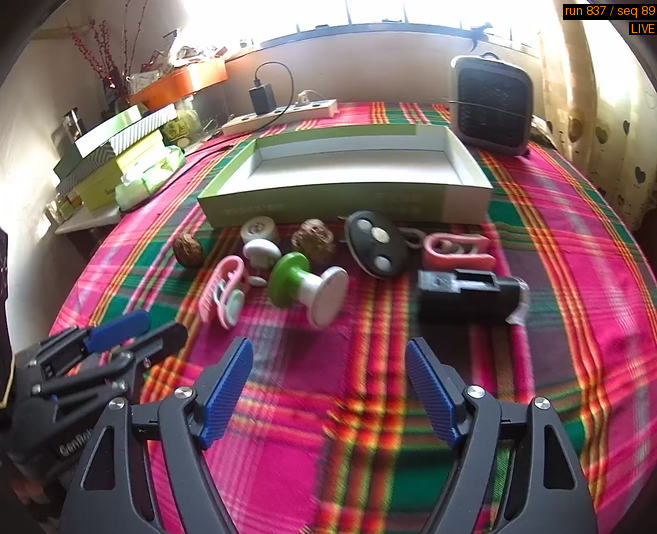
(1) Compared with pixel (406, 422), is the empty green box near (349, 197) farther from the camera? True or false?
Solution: true
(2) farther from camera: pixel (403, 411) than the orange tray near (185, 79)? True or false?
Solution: false
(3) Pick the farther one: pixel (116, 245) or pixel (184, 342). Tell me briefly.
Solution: pixel (116, 245)
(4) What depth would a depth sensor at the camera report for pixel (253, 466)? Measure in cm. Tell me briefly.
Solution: Somewhere near 9.3 cm.
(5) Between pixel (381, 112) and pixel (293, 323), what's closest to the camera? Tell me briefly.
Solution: Going with pixel (293, 323).
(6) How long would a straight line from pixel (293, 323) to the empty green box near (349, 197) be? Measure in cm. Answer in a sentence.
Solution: My estimate is 9.6 cm.
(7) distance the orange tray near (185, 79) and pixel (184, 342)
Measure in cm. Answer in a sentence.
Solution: They're about 61.5 cm apart.
